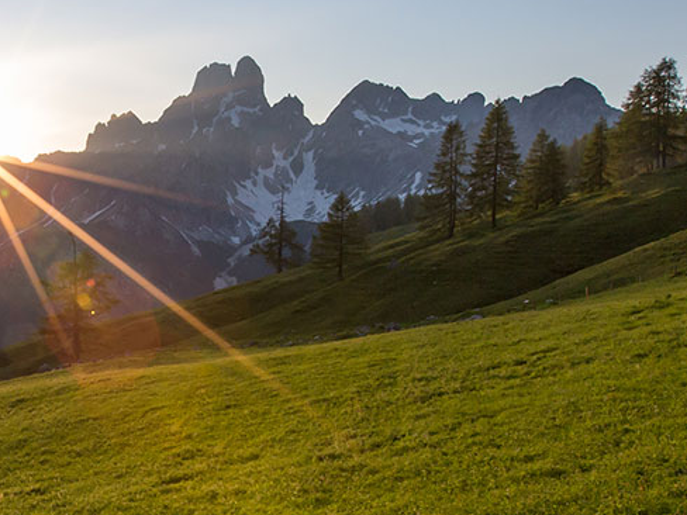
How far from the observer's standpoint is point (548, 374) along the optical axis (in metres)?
29.7

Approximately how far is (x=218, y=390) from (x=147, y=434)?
6292 mm

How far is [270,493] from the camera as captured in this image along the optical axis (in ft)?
70.6

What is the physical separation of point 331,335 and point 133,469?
146 ft

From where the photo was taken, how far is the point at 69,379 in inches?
1949

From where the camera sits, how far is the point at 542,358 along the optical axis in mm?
32088

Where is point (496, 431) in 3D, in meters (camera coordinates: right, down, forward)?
(3.99, 5.24, 24.30)

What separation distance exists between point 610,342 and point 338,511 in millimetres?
16309

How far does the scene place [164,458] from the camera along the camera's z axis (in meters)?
26.4

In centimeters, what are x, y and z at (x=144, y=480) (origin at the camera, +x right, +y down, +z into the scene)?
(-650, 730, 2390)

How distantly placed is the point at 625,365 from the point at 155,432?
54.3ft

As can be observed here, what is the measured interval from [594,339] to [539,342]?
1.95 m

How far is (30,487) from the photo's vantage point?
81.0 ft

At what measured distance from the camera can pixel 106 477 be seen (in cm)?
2490

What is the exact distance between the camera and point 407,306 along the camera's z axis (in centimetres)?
7933

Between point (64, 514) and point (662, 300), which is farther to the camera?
point (662, 300)

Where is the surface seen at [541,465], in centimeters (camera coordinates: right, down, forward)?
(452, 536, 2112)

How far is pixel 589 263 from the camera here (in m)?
83.4

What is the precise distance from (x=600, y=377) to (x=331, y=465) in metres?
9.69
